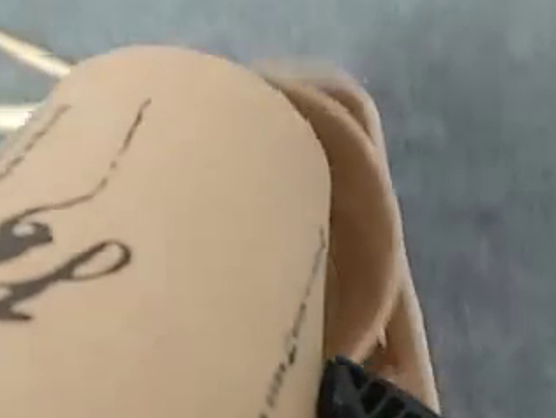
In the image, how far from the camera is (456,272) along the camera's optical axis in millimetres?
334

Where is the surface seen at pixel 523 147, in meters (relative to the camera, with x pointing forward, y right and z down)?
(0.342, 0.107, -0.027)

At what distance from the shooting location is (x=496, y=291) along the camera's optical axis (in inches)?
12.95

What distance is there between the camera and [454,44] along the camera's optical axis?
36.0 cm

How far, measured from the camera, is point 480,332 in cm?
32.6

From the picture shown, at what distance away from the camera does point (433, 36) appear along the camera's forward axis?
363 mm

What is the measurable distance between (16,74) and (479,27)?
0.720 feet

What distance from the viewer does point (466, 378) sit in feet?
1.057

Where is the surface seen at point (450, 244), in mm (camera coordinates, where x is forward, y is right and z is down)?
(337, 74, 15)

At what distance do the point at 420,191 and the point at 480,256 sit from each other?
1.52 inches

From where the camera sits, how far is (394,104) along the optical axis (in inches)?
14.10

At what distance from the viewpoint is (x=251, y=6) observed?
1.266 ft

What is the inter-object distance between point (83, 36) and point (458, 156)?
18.8 centimetres

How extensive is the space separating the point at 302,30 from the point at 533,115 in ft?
0.372

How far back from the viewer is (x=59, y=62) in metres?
0.398

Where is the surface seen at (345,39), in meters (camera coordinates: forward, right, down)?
(0.372, 0.031, -0.078)
